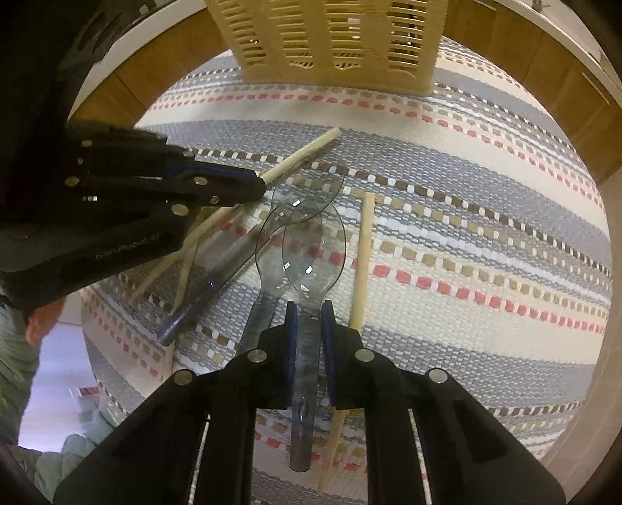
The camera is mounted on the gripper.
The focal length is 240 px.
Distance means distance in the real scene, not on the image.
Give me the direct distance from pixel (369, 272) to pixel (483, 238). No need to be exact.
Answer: 0.08 meters
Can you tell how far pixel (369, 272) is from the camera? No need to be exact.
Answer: 0.13 meters
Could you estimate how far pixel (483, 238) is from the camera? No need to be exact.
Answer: 0.13 meters
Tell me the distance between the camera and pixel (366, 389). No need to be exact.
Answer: 0.07 meters
